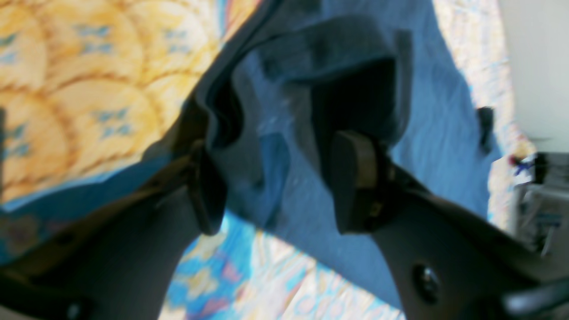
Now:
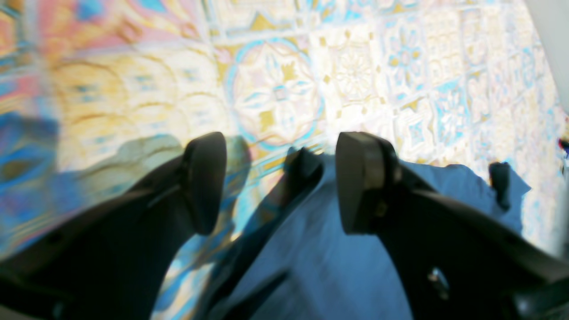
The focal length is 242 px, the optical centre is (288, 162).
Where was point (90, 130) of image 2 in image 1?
out of view
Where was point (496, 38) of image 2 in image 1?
[487, 48]
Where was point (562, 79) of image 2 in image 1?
[521, 105]
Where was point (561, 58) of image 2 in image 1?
[524, 85]
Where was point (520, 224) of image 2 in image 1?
hidden
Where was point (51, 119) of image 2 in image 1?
out of view
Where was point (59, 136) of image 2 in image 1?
out of view
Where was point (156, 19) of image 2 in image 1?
out of view
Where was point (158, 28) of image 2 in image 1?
out of view
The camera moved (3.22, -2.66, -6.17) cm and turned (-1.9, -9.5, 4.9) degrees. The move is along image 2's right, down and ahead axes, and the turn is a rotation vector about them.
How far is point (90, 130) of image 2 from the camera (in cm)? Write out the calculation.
Same point in image 1: out of view, so can't triangulate
Depth by eye ≈ 13.3 cm
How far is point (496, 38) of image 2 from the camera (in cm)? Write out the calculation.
Same point in image 1: (487, 48)
Lens distortion: small
Corrected for the turn = (487, 48) rotated by (1.9, 9.5, -4.9) degrees = (557, -5)
Parallax in x = 557 − 496 = 61 px
Pixels from centre = 557 − 288 = 269 px
Depth = (focal length × move right − pixels from centre × move ahead) ÷ parallax = (242 × 3.22 − 269 × (-6.17)) ÷ 61 = (779.24 − (-1659.73)) ÷ 61 = 2438.97 ÷ 61 = 40.0 cm
